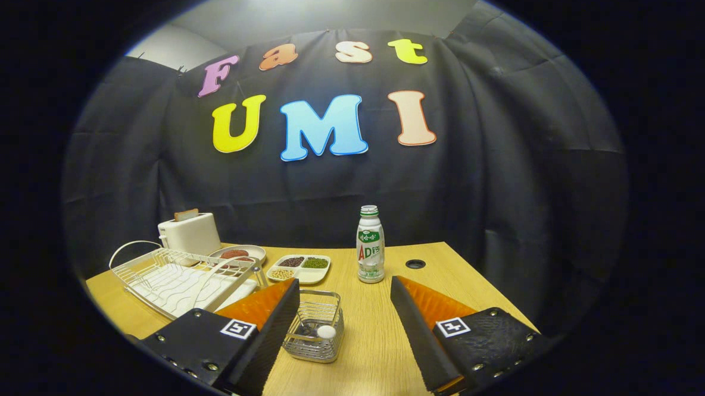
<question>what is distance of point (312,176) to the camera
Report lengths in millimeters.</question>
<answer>737 mm, roughly.</answer>
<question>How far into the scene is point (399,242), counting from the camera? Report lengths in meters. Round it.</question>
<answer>Estimated at 0.75 m.</answer>
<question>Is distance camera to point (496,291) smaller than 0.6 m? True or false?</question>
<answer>true</answer>
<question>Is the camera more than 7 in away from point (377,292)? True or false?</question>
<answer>true</answer>
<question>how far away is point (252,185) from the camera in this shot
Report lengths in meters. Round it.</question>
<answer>Approximately 0.74 m.</answer>
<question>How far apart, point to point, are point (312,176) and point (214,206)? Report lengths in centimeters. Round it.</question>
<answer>They're about 51 cm apart.</answer>
